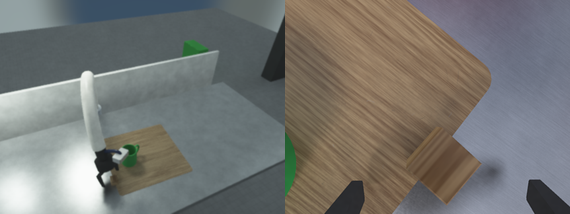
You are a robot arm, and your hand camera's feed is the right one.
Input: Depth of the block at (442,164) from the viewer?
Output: 124 millimetres, roughly.
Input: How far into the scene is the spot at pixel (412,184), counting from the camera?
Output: It's roughly 153 millimetres from the lens.
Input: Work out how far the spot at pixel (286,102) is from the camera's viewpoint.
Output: Roughly 149 millimetres.
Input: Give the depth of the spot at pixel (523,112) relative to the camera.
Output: Its depth is about 164 millimetres.
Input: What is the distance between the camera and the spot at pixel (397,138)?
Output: The depth is 154 millimetres.
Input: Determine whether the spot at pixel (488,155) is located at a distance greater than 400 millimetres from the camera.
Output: No
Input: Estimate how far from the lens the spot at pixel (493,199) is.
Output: It's roughly 158 millimetres from the lens.
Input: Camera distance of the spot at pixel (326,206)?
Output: Roughly 147 millimetres from the viewpoint.
